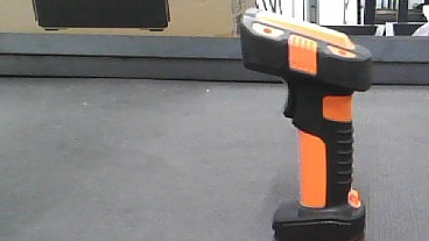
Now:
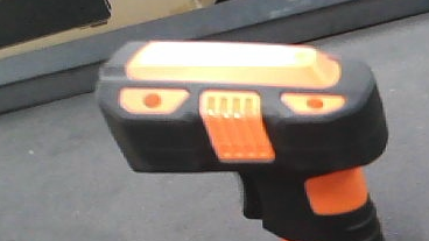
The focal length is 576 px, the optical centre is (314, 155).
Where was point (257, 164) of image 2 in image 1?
[306, 75]
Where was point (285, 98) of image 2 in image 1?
[328, 47]
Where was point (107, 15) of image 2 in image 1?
[165, 25]
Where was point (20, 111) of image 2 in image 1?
[71, 78]
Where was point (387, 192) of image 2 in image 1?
[353, 168]
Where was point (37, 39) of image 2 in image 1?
[104, 28]
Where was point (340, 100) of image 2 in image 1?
[354, 55]
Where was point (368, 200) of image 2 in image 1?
[352, 121]
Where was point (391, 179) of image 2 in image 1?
[357, 162]
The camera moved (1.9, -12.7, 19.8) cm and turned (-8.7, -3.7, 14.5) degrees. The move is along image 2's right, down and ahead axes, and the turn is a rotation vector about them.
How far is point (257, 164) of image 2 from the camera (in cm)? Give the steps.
Match in image 1: (306, 75)
Lens distortion: small
Without the rotation = (306, 75) rotated by (8.7, 3.7, -14.5) degrees = (312, -16)
Shift in y = -16 − 164 = -180 px
Pixels from centre = -16 − 155 = -171 px
Depth = (focal length × move down − pixels from centre × move ahead) ÷ shift = (576 × (-12.7) − (-171) × 19.8) ÷ (-180) = (-7315.2 − (-3385.8)) ÷ (-180) = -3929.4 ÷ (-180) = 21.8 cm
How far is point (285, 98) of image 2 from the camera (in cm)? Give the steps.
Match in image 1: (328, 47)
Lens distortion: small
Without the rotation = (328, 47) rotated by (8.7, 3.7, -14.5) degrees = (326, -51)
Shift in y = -51 − 98 = -149 px
Pixels from centre = -51 − 155 = -206 px
Depth = (focal length × move down − pixels from centre × move ahead) ÷ shift = (576 × (-12.7) − (-206) × 19.8) ÷ (-149) = (-7315.2 − (-4078.8)) ÷ (-149) = -3236.4 ÷ (-149) = 21.7 cm
